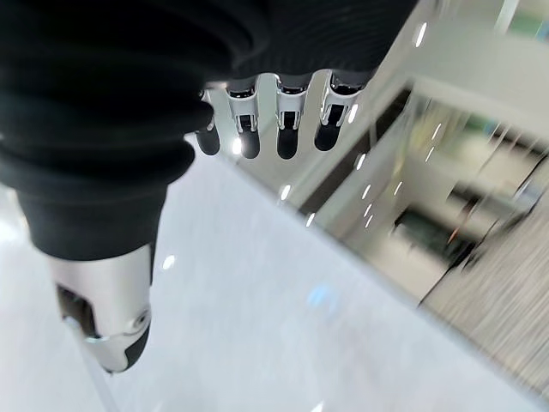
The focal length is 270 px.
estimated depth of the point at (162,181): 64 millimeters
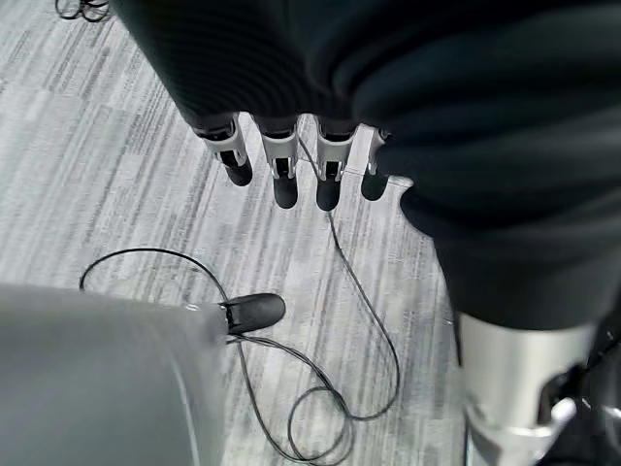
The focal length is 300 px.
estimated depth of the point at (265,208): 649 millimeters
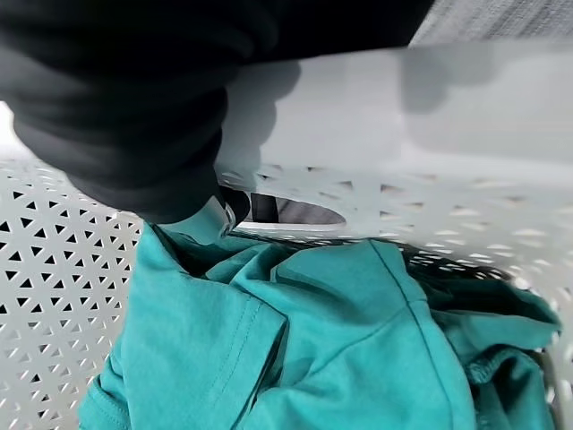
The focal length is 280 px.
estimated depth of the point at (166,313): 140 millimeters
